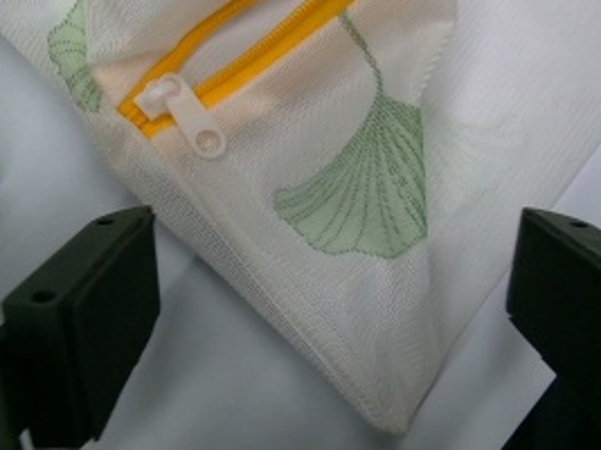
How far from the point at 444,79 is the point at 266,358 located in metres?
0.080

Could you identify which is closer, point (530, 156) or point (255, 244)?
point (255, 244)

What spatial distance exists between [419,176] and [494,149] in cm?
2.6

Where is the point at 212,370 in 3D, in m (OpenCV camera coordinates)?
(-0.020, 0.034, 0.113)

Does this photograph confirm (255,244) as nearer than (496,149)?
Yes

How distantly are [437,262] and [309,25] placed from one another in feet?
0.204

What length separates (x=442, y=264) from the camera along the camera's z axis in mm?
119

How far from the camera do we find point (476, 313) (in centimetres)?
11.8

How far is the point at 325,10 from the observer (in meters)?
0.104

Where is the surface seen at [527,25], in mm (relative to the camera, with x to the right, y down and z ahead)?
(60, -52, 128)

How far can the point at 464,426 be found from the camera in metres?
0.114

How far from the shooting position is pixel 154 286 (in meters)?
0.094

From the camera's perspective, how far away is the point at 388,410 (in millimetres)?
112

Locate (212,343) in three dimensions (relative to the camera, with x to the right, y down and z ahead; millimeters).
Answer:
(-21, 28, 114)

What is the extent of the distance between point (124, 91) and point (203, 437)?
0.257 feet

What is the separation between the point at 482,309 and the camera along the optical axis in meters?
0.118

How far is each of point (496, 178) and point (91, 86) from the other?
0.316 ft

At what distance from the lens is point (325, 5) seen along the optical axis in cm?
10.4

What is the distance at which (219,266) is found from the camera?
102 millimetres

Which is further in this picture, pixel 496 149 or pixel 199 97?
pixel 496 149
